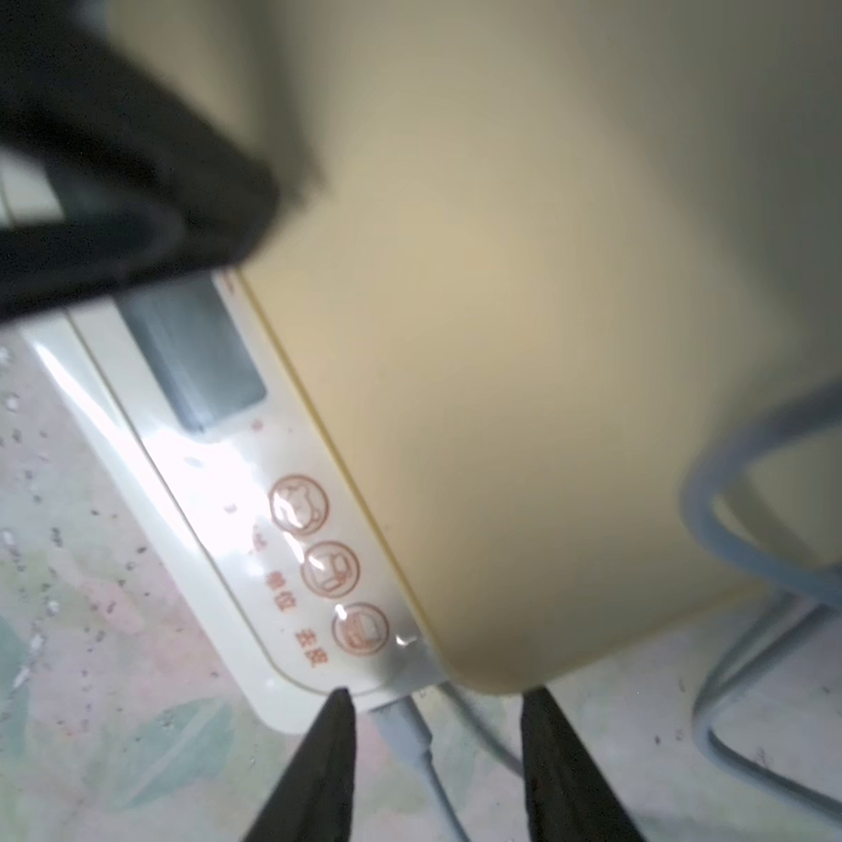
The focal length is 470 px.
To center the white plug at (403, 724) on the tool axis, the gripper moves 1 centimetre to the left and 4 centimetres down.
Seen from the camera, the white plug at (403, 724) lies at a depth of 13 centimetres.
